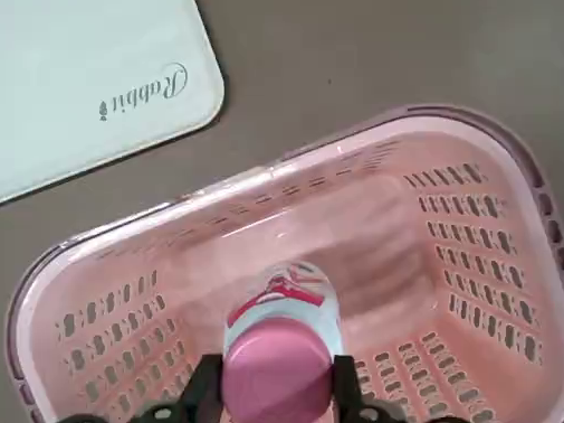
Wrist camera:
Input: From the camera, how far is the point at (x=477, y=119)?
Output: The point at (x=477, y=119) sits about 21.0cm away.
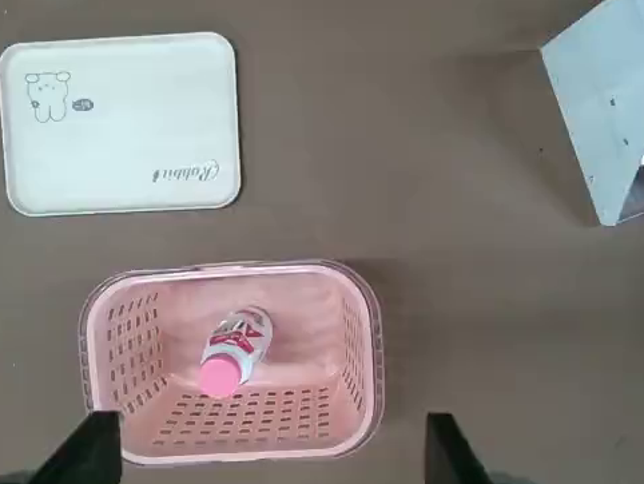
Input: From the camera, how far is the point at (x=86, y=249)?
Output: The point at (x=86, y=249) sits about 67.0cm away.
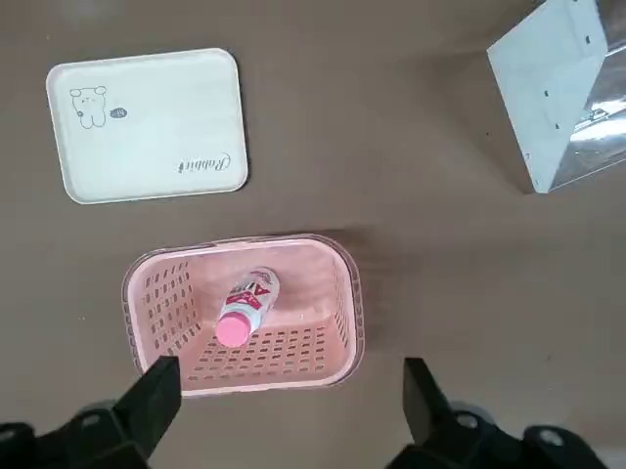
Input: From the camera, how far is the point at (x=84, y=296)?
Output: The point at (x=84, y=296) sits about 65.6cm away.
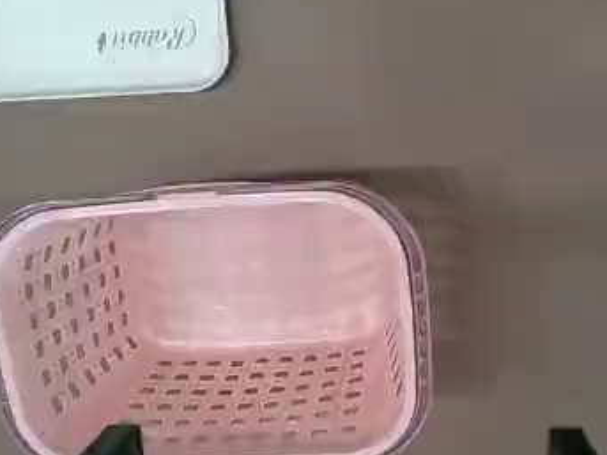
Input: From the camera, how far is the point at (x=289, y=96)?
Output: The point at (x=289, y=96) sits about 59.5cm away.
